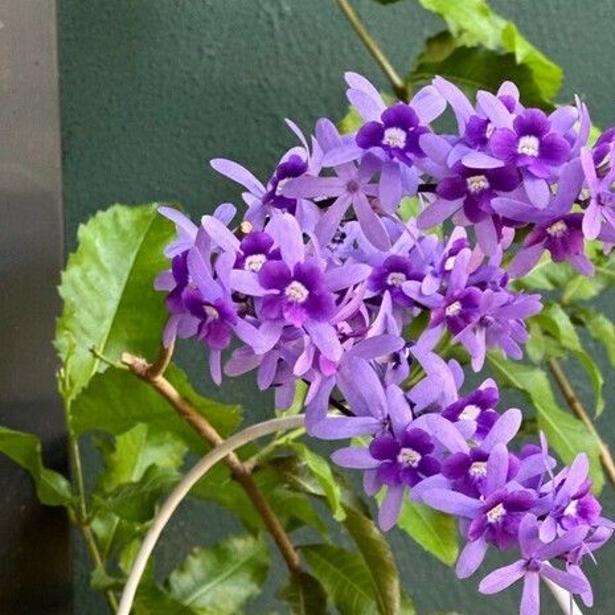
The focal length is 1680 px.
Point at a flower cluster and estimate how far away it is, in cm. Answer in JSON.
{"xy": [418, 300], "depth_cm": 60.7}
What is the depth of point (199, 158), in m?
1.071
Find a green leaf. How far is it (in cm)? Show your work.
Pixel: (111, 291)
Edge pixels: (72, 398), (139, 206)
Size in pixels = √((139 − 72)² + (398 − 206)²) = 203 px
True size ≈ 10.0 cm
Depth = focal length × true size ÷ size in pixels = 1680 × 10.0 ÷ 203 = 82.8 cm
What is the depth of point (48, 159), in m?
0.901
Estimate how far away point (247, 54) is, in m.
1.070
